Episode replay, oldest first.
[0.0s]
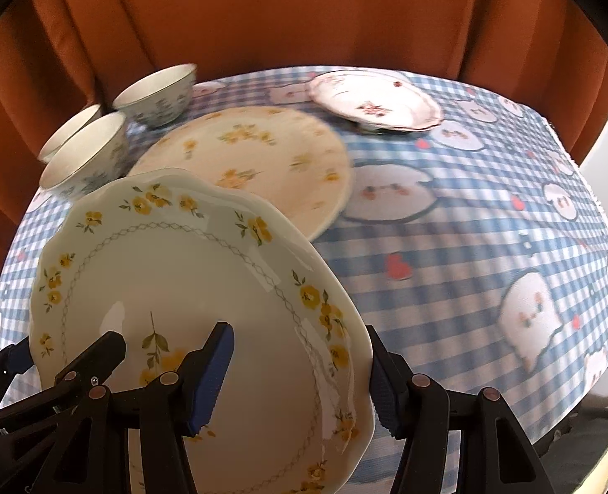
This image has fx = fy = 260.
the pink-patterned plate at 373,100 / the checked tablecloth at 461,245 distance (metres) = 0.24
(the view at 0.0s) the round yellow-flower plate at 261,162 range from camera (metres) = 0.23
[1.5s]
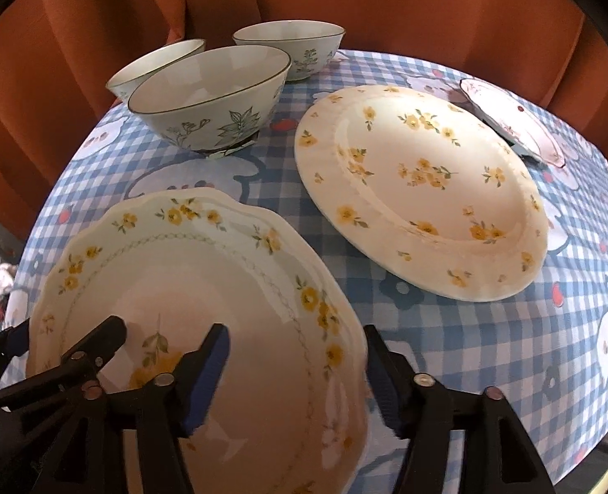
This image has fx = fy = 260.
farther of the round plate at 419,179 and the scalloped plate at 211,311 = round plate
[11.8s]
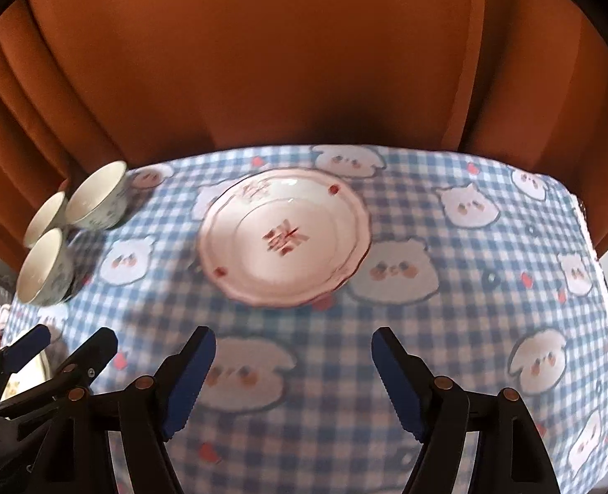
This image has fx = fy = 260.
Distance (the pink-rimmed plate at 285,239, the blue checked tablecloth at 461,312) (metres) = 0.20
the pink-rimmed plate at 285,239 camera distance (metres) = 0.28
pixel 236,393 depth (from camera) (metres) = 0.19
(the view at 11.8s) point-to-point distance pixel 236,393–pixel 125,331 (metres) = 0.15
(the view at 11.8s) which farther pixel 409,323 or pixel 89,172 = pixel 89,172
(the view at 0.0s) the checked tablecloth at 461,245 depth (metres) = 0.20
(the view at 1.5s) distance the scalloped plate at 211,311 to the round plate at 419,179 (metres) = 0.17
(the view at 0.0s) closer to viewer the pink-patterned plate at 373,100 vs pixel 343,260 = pixel 343,260
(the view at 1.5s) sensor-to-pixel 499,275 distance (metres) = 0.11
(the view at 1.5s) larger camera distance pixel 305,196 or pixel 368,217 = pixel 305,196
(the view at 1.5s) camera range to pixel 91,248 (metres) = 0.12
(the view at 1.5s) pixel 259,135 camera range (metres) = 0.21
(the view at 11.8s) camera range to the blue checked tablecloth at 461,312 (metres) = 0.22
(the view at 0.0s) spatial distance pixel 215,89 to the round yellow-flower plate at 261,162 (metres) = 0.25
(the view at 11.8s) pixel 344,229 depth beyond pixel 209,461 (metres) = 0.11
